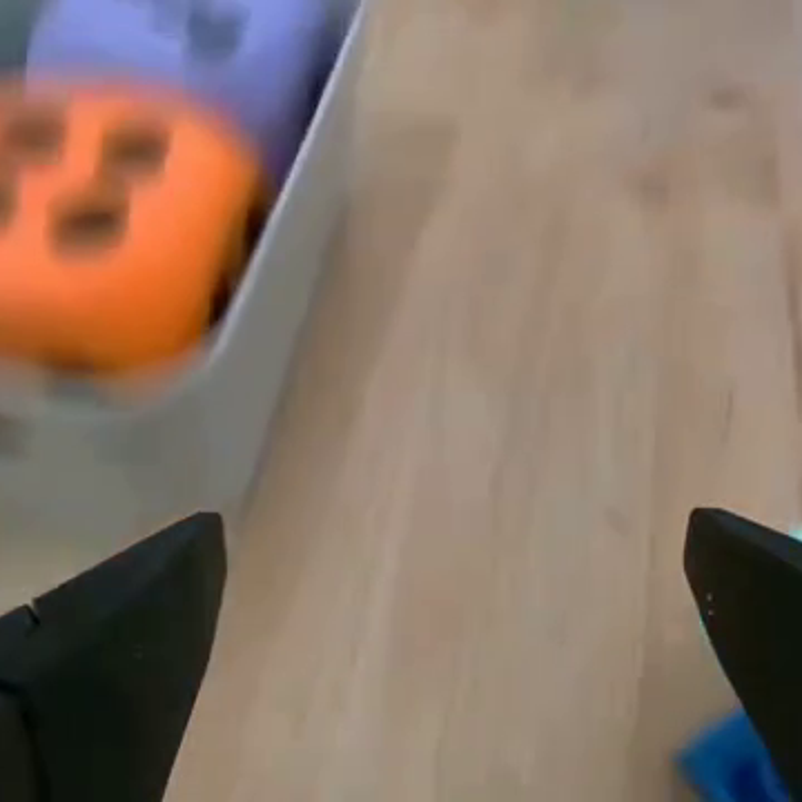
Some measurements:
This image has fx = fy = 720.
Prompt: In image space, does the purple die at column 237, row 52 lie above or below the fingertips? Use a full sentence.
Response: In the picture, the purple die at column 237, row 52 is above the fingertips.

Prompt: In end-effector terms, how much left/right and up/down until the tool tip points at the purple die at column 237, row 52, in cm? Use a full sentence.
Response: Before approaching the purple die at column 237, row 52, the arm must first move 5.0 cm left and 8.0 cm up.

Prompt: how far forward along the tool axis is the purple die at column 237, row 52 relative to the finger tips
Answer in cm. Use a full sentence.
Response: Depth-wise, along the approach, the purple die at column 237, row 52 lies in front of the fingers by 11.7 cm.

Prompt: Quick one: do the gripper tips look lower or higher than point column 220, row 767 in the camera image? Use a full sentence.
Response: In the camera image, the gripper tips appear higher than point column 220, row 767.

